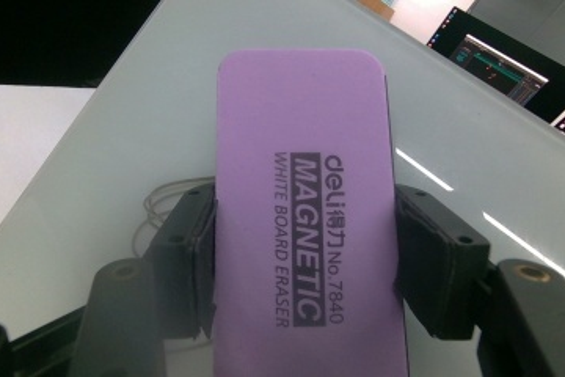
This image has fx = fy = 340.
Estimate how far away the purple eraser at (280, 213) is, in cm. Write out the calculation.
Actual size ~ 4.6 cm
Endpoints: (217, 213), (393, 213)
Size in the image = 393 - 217 = 176 px
Depth = focal length * actual size / size in the image = 340 * 4.6 / 176 = 8.9 cm
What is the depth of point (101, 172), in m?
0.179
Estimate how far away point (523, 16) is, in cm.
261.6
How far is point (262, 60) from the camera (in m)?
0.094
